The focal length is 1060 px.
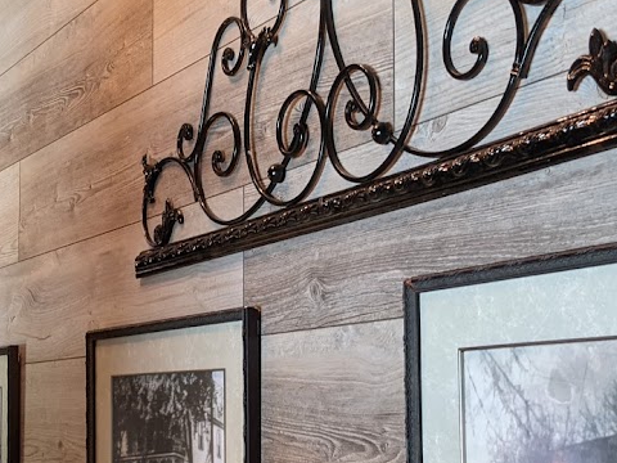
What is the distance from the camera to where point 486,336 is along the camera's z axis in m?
1.09

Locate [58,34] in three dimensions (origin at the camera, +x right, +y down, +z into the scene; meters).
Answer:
(-0.52, -0.40, 2.23)

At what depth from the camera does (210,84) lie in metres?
1.67

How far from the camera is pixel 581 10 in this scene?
1043 millimetres

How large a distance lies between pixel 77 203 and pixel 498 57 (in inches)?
45.1

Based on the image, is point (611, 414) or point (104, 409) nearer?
point (611, 414)

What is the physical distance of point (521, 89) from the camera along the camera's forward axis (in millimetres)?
1103

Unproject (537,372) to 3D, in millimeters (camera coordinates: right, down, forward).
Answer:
(225, 138, 1028)

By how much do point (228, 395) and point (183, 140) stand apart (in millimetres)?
442

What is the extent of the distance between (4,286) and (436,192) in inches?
57.4

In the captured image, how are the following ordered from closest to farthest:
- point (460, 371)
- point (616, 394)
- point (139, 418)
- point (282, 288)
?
point (616, 394) < point (460, 371) < point (282, 288) < point (139, 418)

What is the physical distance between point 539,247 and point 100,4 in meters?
1.27

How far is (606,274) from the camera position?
0.97 m

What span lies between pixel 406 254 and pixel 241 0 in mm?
579

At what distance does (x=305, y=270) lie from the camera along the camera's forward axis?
4.62ft

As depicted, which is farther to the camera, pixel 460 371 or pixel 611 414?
pixel 460 371

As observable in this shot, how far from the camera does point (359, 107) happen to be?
1326 millimetres

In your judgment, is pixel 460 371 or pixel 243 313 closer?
pixel 460 371

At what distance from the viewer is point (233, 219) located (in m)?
1.58

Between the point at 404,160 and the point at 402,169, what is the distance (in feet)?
0.03

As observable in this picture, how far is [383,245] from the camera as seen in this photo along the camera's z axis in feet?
4.17

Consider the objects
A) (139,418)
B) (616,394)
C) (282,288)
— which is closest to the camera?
(616,394)

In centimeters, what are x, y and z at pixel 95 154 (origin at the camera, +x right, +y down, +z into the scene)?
(-40, -14, 202)
